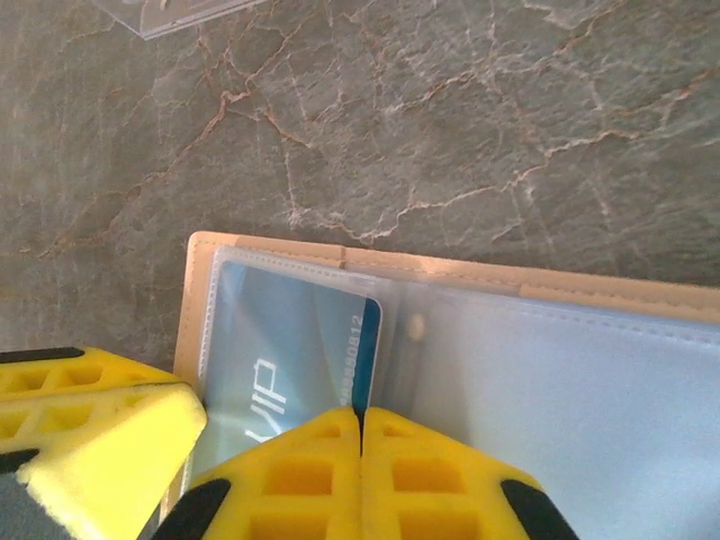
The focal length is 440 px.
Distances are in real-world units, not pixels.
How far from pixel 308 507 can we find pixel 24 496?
0.224 feet

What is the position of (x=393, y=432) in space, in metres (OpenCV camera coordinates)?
(0.005, 0.031, 0.081)

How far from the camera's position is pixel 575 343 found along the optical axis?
7.7 cm

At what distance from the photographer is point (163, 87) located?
0.167 meters

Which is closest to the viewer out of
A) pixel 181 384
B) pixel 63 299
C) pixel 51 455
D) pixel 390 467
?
pixel 390 467

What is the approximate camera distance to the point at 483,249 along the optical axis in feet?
0.304

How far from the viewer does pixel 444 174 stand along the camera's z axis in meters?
0.099

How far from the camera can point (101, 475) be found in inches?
3.77

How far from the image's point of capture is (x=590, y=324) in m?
0.076

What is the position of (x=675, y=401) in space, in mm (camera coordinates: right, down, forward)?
(49, 21, 68)

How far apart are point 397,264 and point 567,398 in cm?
4.5

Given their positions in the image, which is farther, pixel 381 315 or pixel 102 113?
pixel 102 113

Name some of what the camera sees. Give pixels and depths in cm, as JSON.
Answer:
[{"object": "credit card", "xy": [281, 338], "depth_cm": 11.1}]

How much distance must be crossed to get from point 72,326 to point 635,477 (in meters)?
0.215

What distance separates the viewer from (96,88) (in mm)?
198

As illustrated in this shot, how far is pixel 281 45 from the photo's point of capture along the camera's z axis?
0.131 metres

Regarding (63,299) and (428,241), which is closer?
(428,241)

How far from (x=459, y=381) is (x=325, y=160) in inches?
2.64
